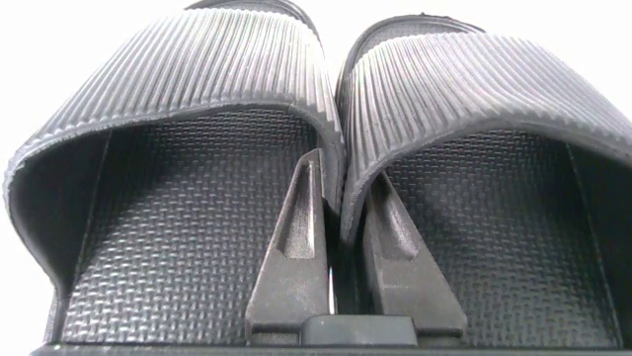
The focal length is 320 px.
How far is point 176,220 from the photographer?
0.115 metres

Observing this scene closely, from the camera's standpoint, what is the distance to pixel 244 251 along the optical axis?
0.334 ft

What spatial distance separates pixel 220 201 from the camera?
0.385 ft

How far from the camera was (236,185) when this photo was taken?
119 mm

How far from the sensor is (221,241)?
0.108 metres

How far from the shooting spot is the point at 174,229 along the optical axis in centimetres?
11.3

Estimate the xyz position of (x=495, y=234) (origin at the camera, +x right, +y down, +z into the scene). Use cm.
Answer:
(6.0, 1.9, 10.7)

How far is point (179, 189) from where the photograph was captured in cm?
12.0

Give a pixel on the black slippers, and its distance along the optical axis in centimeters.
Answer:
[188, 178], 12.1 centimeters

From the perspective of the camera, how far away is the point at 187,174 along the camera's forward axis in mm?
121
